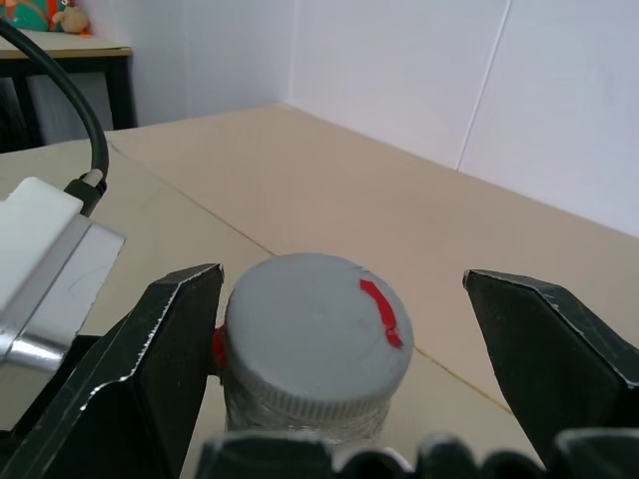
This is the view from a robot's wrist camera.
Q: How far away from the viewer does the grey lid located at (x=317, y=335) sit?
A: 8.0 centimetres
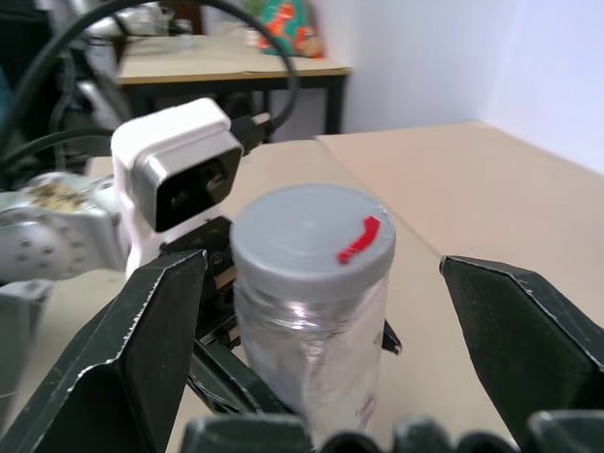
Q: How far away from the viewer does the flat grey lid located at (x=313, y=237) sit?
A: 10.8 centimetres
